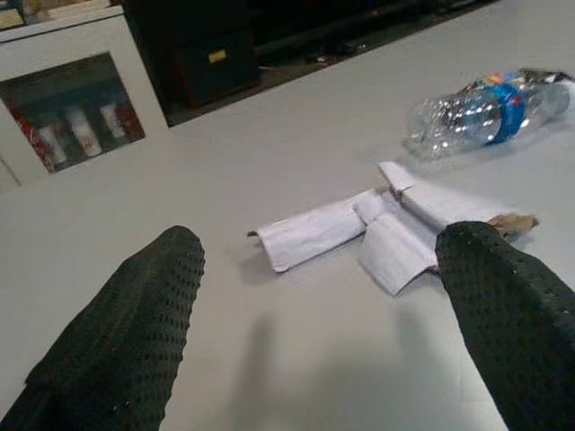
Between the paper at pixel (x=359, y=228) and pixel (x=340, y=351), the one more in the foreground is pixel (x=340, y=351).
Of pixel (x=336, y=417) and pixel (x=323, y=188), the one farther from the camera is pixel (x=323, y=188).
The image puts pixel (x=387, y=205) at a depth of 25.5 cm.
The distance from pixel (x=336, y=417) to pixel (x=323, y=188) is 19.0 cm.
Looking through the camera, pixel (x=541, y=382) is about 6.2 cm away.
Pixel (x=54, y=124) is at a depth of 84.8 cm.
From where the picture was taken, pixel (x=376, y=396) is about 15.7 cm away.
